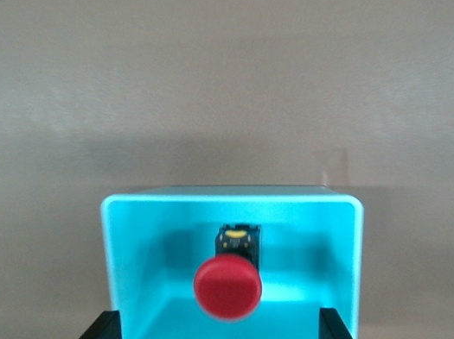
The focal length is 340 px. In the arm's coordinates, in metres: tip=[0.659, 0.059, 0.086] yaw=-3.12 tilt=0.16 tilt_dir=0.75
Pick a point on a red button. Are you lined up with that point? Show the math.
Red button: at (227, 286)
Where the gripper would land: (228, 298)
Offset right in the picture ≈ 0.000 m
Offset up in the picture ≈ 0.007 m
Picture right, in the arm's axes = (cos(yaw), sin(yaw)) = (cos(-3.12), sin(-3.12)) = (-1.000, -0.022)
Picture up, in the arm's axes = (-sin(yaw), cos(yaw)) = (0.022, -1.000)
Move = offset right × picture right + offset up × picture up = 0.000 × (-1.000, -0.022) + 0.007 × (0.022, -1.000) = (0.000, -0.007) m
Target = tip + move = (0.659, 0.059) + (0.000, -0.007) = (0.659, 0.052) m
Distance to move = √(0.000² + (-0.007)²) = 0.007 m
Lined up (within 0.02 m)? 0.007 < 0.02, so yes
